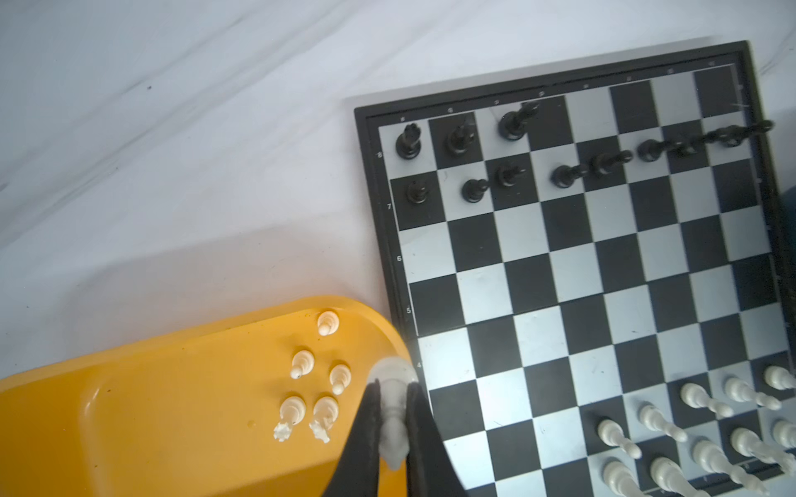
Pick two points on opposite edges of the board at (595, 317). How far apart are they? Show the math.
True span ≈ 27.6 cm
Edge pixels: (551, 74), (622, 460)
Span in pixels = √((622 − 551)² + (460 − 74)²) = 392 px
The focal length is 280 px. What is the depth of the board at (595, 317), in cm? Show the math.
Distance from the camera = focal length × true span ÷ span in pixels = 280 × 27.6 ÷ 392 = 19.7 cm
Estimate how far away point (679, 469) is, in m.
0.204
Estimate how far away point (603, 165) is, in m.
0.204
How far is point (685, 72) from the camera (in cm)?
21.9
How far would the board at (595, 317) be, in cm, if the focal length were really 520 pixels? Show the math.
Distance from the camera = focal length × true span ÷ span in pixels = 520 × 27.6 ÷ 392 = 36.6 cm
